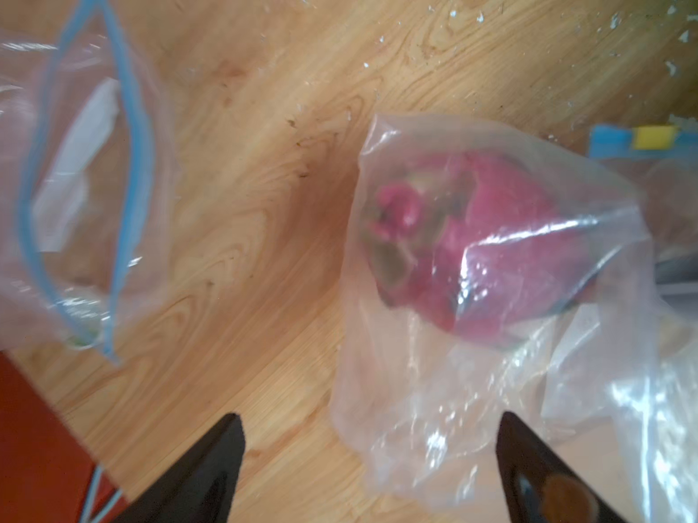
(1) After a 42 cm push forward along its pointing axis, is the end effector still shy of the bag at pixel [55, 165]?
(a) No (b) Yes
Solution: (a) No
(2) As seen by the hand camera, should the hand move up or down to line up on the bag at pixel [55, 165]?
(a) down (b) up
Solution: (b) up
(3) For alignment with the bag at pixel [55, 165], is a left correction of the hand required?
(a) Yes (b) No
Solution: (a) Yes
